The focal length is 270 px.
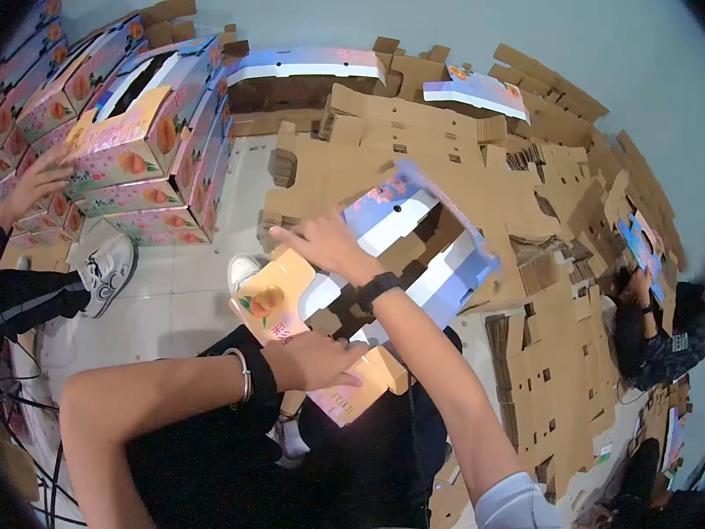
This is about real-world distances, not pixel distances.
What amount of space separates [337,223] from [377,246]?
0.077 metres

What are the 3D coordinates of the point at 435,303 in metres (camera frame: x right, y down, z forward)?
(0.138, 0.065, 0.433)

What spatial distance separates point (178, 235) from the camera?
54.6 centimetres

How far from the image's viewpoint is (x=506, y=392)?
0.566 m

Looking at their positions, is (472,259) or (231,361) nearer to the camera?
(231,361)

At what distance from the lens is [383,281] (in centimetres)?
32.0

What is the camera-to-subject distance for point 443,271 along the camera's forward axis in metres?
0.437

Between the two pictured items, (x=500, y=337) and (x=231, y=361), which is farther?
(x=500, y=337)

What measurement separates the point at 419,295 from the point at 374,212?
15.5 centimetres

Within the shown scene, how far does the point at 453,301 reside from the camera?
43.3 cm

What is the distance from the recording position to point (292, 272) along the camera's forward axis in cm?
37.0

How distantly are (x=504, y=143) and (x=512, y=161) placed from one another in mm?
328

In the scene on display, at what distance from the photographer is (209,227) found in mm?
592

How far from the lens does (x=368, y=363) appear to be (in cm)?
36.0

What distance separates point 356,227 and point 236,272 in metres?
0.295

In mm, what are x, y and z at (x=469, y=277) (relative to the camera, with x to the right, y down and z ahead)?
(204, 24, 440)

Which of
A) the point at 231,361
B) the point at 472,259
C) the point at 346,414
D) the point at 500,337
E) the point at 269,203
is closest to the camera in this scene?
the point at 231,361

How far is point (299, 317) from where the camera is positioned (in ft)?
1.198

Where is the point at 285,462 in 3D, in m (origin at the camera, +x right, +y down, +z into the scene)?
(-0.134, 0.388, 0.413)

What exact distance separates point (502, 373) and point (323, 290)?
0.539 meters

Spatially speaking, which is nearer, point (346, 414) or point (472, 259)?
point (346, 414)

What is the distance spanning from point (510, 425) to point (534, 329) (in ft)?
0.927

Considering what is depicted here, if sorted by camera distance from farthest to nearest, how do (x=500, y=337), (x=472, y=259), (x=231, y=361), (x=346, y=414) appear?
(x=500, y=337)
(x=472, y=259)
(x=346, y=414)
(x=231, y=361)
